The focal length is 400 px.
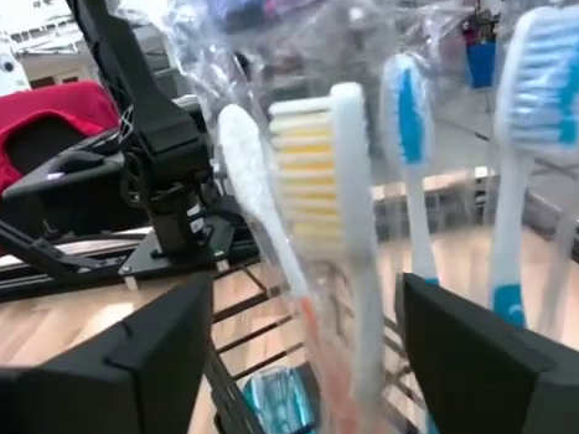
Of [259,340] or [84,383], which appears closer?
[84,383]

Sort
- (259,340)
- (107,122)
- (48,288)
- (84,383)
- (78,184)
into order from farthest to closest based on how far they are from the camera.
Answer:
(107,122) → (78,184) → (48,288) → (259,340) → (84,383)

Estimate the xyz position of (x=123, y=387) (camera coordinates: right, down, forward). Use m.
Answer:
(-0.023, 0.024, 0.055)

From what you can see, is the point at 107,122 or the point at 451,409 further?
the point at 107,122

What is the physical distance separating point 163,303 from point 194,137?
355 millimetres

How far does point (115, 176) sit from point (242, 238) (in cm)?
49.8

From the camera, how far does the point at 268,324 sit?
33.5 centimetres

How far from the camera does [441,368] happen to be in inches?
3.28

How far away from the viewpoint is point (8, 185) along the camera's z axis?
1.270 m

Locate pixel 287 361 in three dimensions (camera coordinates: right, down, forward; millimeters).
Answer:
(-2, 104, 289)

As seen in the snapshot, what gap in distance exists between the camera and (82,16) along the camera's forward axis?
0.392 metres

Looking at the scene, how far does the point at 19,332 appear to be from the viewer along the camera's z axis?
399mm

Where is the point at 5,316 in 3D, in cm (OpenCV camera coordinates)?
(-32.3, 11.4, 43.6)

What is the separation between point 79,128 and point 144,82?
3.784 feet

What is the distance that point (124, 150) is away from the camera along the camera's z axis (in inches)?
16.19

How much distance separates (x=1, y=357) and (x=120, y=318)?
112 mm

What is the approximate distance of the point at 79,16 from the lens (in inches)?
15.60

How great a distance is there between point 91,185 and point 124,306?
52.3 centimetres

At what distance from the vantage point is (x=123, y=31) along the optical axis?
0.395 m

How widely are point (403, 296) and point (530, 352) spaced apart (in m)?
0.037

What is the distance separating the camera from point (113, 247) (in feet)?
1.709

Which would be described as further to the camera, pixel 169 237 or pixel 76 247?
pixel 76 247

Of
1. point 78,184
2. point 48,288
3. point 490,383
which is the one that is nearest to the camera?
point 490,383
